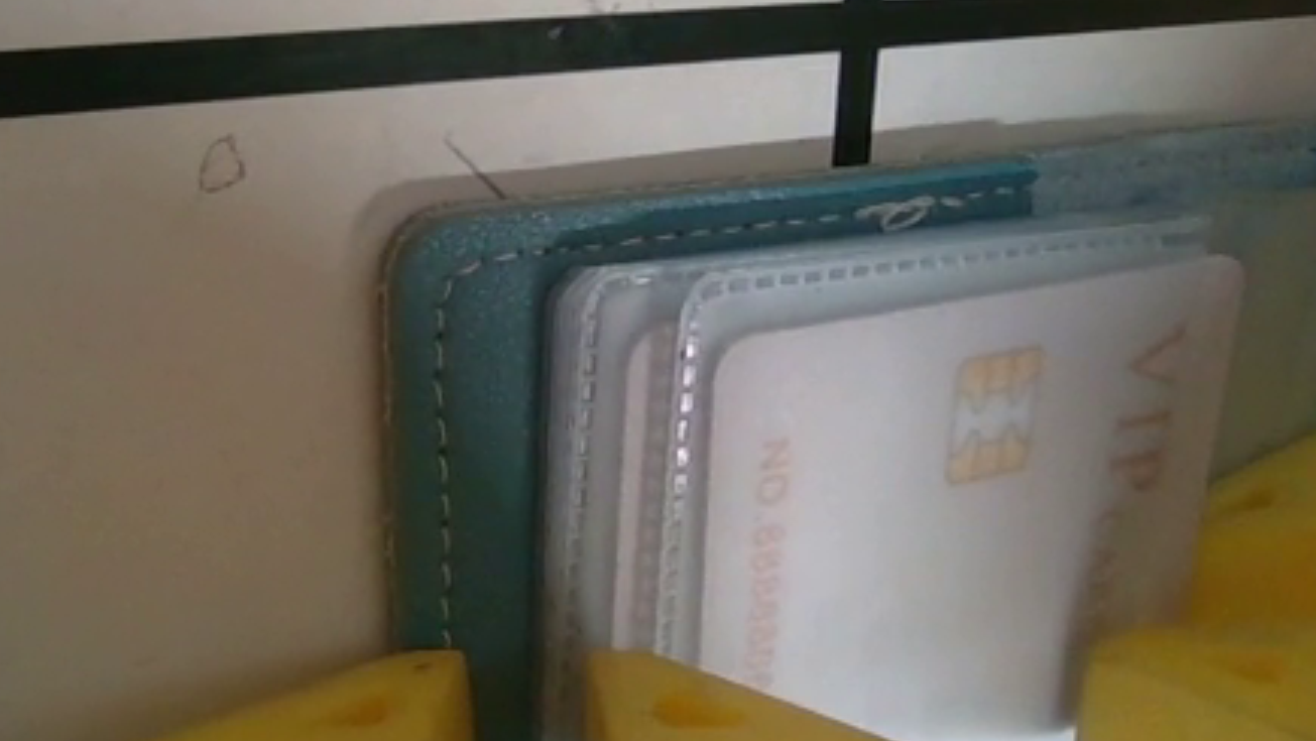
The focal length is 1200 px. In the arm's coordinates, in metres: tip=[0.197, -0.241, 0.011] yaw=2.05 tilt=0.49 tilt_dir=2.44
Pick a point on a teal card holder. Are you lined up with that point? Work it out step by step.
Teal card holder: pixel (452, 409)
Going straight down, the gripper lands at: (518, 700)
Error right in the picture ≈ -0.005 m
Error up in the picture ≈ 0.025 m
Picture right, in the arm's axes = (cos(yaw), sin(yaw)) = (cos(2.05), sin(2.05)) = (-0.461, 0.887)
Picture up, in the arm's axes = (-sin(yaw), cos(yaw)) = (-0.887, -0.461)
Move = error right × picture right + error up × picture up = -0.005 × (-0.461, 0.887) + 0.025 × (-0.887, -0.461) = (-0.020, -0.016) m
Goal = tip + move = (0.197, -0.241) + (-0.020, -0.016) = (0.177, -0.257) m
Distance to move = √((-0.020)² + (-0.016)²) = 0.026 m
Lined up (within 0.02 m)? 0.026 ≥ 0.02, so no
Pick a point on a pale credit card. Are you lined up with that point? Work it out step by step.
Pale credit card: pixel (903, 506)
Going straight down, the gripper lands at: (518, 700)
Error right in the picture ≈ 0.032 m
Error up in the picture ≈ 0.012 m
Picture right, in the arm's axes = (cos(yaw), sin(yaw)) = (cos(2.05), sin(2.05)) = (-0.461, 0.887)
Picture up, in the arm's axes = (-sin(yaw), cos(yaw)) = (-0.887, -0.461)
Move = error right × picture right + error up × picture up = 0.032 × (-0.461, 0.887) + 0.012 × (-0.887, -0.461) = (-0.025, 0.023) m
Goal = tip + move = (0.197, -0.241) + (-0.025, 0.023) = (0.172, -0.218) m
Distance to move = √((-0.025)² + 0.023²) = 0.034 m
Lined up (within 0.02 m)? 0.034 ≥ 0.02, so no
